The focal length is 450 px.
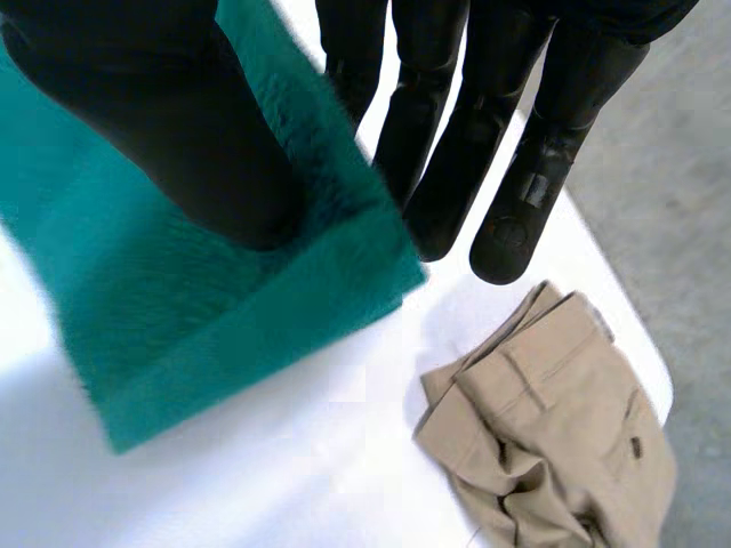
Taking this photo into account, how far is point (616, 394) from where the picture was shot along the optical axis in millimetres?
354

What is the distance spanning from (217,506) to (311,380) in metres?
0.089

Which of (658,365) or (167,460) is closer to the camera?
(167,460)

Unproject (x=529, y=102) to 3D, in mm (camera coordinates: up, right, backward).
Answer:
(243, 243, -647)

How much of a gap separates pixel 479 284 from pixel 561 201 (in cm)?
27.8

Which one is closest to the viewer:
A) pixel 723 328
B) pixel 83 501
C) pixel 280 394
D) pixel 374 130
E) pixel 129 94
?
pixel 129 94

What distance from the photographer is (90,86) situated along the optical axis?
0.205 ft

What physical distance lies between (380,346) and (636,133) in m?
0.478

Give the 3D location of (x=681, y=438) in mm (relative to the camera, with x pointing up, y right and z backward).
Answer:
(-248, 470, -654)

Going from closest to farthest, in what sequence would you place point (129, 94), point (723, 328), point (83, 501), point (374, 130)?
point (129, 94) → point (83, 501) → point (374, 130) → point (723, 328)

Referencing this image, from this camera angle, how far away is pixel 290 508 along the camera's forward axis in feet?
0.831

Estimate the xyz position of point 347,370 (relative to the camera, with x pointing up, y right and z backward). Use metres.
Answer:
(-0.069, -0.009, -0.309)

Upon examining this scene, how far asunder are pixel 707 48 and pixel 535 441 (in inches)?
19.61

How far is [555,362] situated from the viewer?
0.340 metres

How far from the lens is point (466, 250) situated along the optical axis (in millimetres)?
439

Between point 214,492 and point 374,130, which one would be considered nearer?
point 214,492

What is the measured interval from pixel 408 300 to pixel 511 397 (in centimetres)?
10.7

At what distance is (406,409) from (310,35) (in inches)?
13.68

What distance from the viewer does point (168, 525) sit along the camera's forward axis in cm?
21.5

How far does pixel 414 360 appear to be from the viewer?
34.7 centimetres

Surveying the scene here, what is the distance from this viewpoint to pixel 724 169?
0.527 metres

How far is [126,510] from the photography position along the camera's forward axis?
208 millimetres
